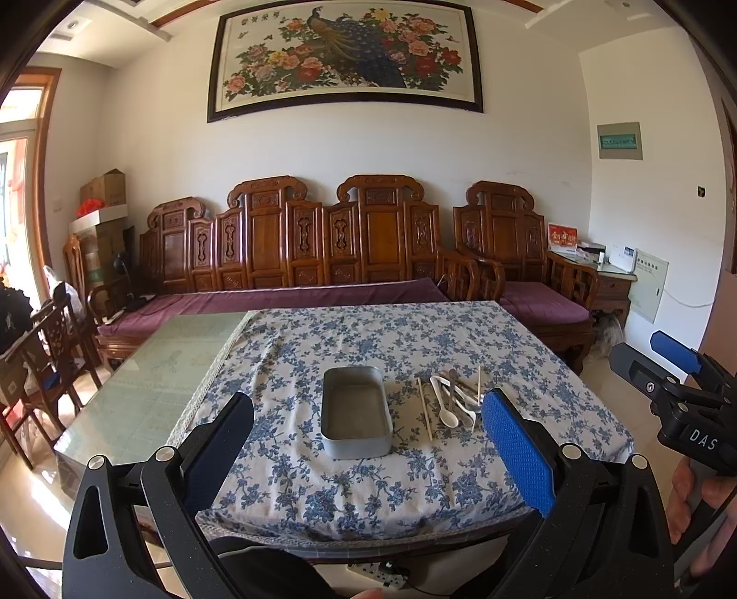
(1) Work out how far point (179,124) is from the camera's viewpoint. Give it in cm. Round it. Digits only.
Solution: 132
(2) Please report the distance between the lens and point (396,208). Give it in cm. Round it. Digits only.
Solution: 162
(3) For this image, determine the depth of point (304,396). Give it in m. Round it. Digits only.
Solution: 0.60
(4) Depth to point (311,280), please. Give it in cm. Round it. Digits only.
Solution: 168
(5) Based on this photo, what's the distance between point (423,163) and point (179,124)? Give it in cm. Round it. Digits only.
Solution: 173
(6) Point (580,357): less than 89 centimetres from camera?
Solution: nope
